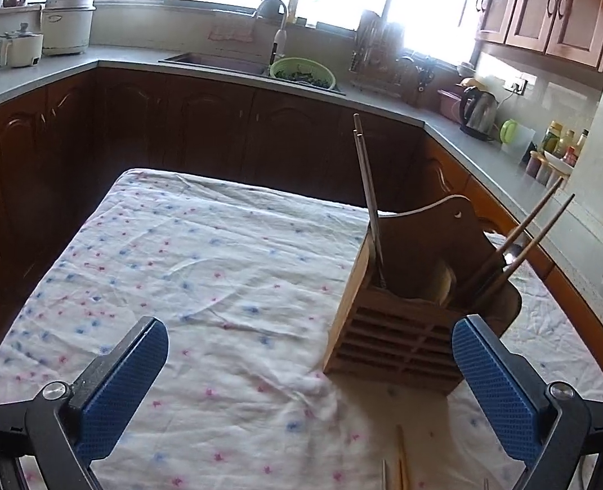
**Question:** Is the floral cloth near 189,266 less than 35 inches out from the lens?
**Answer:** Yes.

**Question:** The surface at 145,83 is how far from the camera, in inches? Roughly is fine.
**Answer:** 47 inches.

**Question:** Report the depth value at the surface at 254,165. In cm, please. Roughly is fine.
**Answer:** 144 centimeters.

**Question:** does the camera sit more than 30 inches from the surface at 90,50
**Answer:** Yes.

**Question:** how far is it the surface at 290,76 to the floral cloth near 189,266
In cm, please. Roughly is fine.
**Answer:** 133 centimeters.

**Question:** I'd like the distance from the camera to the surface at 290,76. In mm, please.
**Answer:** 1460 millimeters.

